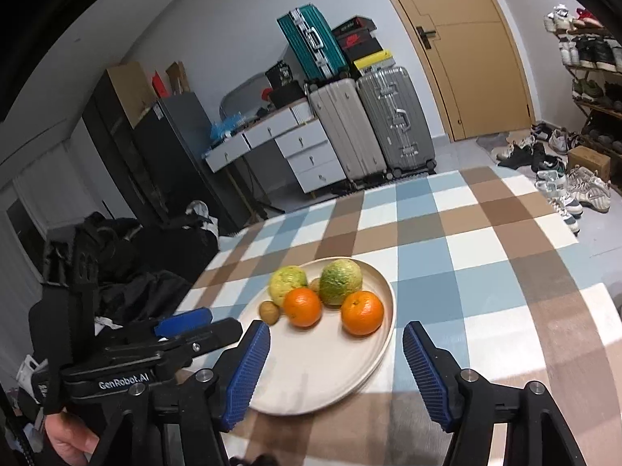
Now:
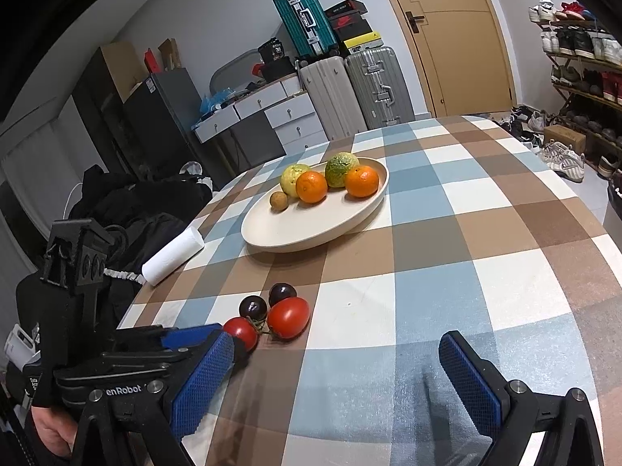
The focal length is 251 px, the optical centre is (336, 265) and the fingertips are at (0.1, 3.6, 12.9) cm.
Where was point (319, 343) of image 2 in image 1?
out of view
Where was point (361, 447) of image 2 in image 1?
out of view
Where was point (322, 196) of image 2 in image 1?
[316, 318]
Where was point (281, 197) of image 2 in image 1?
[270, 310]
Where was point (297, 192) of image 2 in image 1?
[287, 311]
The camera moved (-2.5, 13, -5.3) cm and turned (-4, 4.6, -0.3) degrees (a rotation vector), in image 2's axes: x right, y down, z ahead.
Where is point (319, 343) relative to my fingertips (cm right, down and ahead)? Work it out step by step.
In image 1: out of view, so can't triangulate
Estimated depth ≈ 17.3 cm
Right of the camera ≈ -1.2 cm
Down from the camera ≈ 5.7 cm
Offset = (right, down, depth) - fingertips = (-1.2, 5.7, 17.3) - (0.1, 3.6, 12.9) = (-1.3, 2.1, 4.4) cm
Between the fingers? no
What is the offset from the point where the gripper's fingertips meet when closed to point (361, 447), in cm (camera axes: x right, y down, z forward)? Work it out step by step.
In image 1: out of view, so can't triangulate
Estimated depth ≈ 11.1 cm
Right of the camera ≈ 1.4 cm
Down from the camera ≈ 10.1 cm
Offset = (right, down, depth) - fingertips = (1.4, 10.1, 11.1) - (0.1, 3.6, 12.9) = (1.3, 6.5, -1.8) cm
Between the fingers? no
